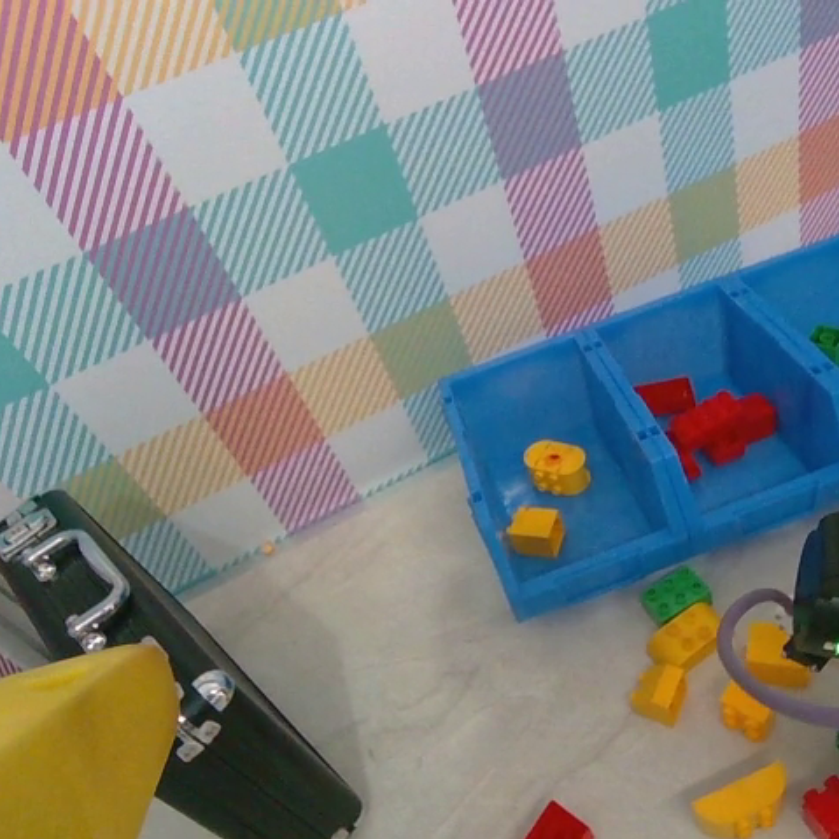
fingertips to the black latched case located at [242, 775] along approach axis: 19 cm.
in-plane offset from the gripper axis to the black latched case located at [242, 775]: Left: 15 cm, then down: 28 cm.
